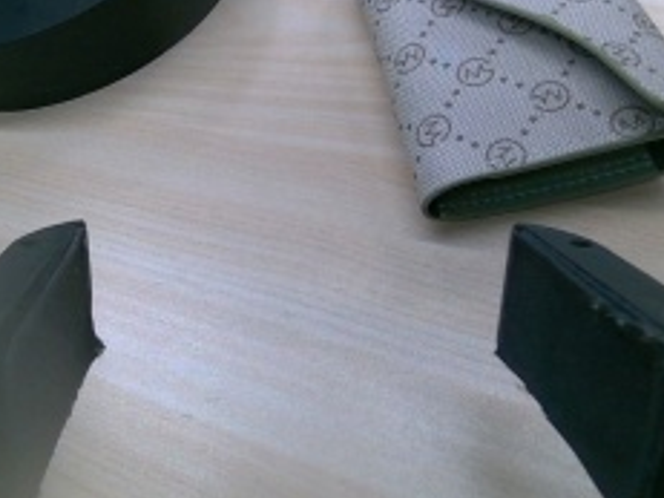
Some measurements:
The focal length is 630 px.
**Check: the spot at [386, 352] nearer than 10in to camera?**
yes

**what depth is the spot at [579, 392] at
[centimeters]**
Its depth is about 8.6cm.

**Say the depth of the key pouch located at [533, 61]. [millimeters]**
It's about 155mm away.

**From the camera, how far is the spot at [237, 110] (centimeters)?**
It's roughly 19.0cm from the lens.

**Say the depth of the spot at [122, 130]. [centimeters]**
19.1cm from the camera.

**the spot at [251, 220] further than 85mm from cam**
yes

